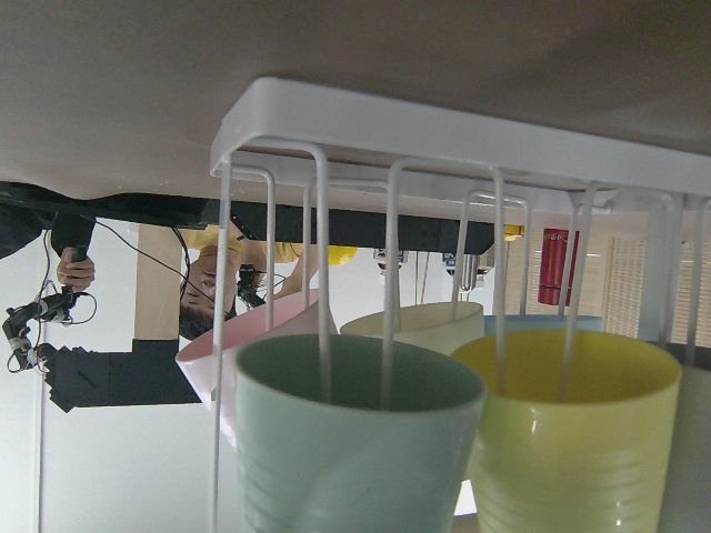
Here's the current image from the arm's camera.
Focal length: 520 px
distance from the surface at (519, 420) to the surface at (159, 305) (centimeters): 112.4
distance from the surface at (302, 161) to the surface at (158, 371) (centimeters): 104.0
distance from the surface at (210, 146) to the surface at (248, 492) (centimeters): 16.0
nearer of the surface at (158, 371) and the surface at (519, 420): surface at (519, 420)
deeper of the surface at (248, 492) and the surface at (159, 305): surface at (159, 305)
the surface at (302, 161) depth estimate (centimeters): 26.3
